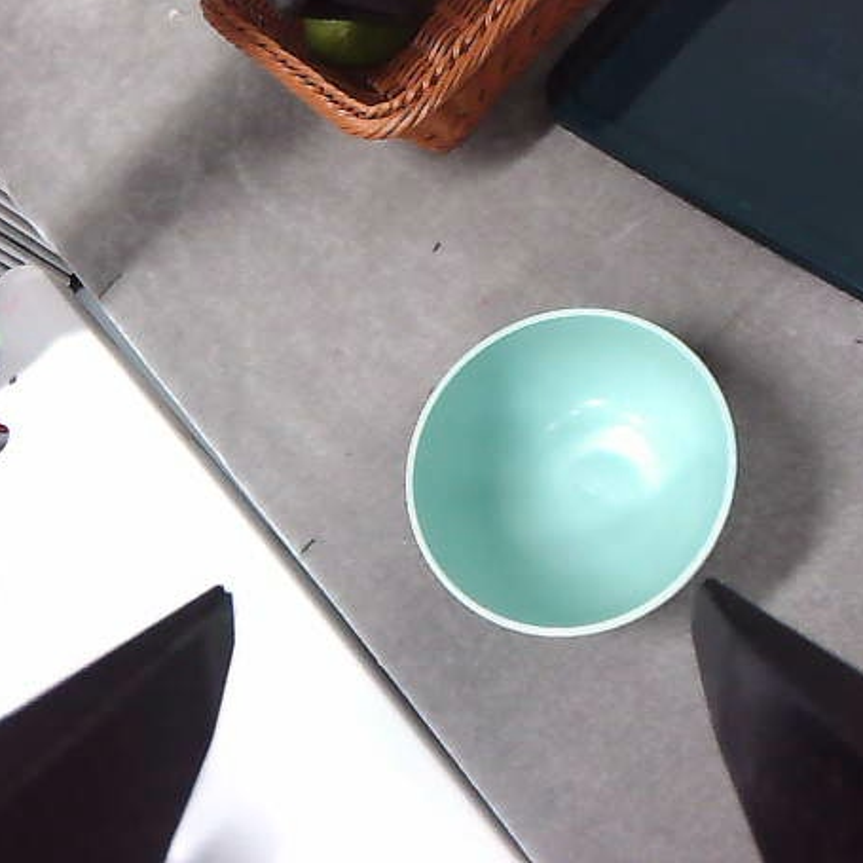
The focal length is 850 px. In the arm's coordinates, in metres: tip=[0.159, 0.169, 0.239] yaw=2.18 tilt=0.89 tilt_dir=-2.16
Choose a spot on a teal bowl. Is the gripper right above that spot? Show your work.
Teal bowl: pixel (571, 463)
Where the gripper would land: (711, 732)
Offset right in the picture ≈ -0.043 m
Offset up in the picture ≈ 0.106 m
Picture right, in the arm's axes = (cos(yaw), sin(yaw)) = (cos(2.18), sin(2.18)) = (-0.572, 0.820)
Picture up, in the arm's axes = (-sin(yaw), cos(yaw)) = (-0.820, -0.572)
Move = offset right × picture right + offset up × picture up = -0.043 × (-0.572, 0.820) + 0.106 × (-0.820, -0.572) = (-0.062, -0.096) m
Goal = tip + move = (0.159, 0.169) + (-0.062, -0.096) = (0.097, 0.073) m
Distance to move = √((-0.062)² + (-0.096)²) = 0.114 m
Lined up (within 0.02 m)? 0.114 ≥ 0.02, so no
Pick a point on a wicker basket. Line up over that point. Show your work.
Wicker basket: pixel (429, 95)
Where the gripper would land: (711, 732)
Offset right in the picture ≈ -0.081 m
Offset up in the picture ≈ 0.260 m
Picture right, in the arm's axes = (cos(yaw), sin(yaw)) = (cos(2.18), sin(2.18)) = (-0.572, 0.820)
Picture up, in the arm's axes = (-sin(yaw), cos(yaw)) = (-0.820, -0.572)
Move = offset right × picture right + offset up × picture up = -0.081 × (-0.572, 0.820) + 0.260 × (-0.820, -0.572) = (-0.167, -0.215) m
Goal = tip + move = (0.159, 0.169) + (-0.167, -0.215) = (-0.008, -0.046) m
Distance to move = √((-0.167)² + (-0.215)²) = 0.272 m
Lined up already (within 0.02 m)? 0.272 ≥ 0.02, so no
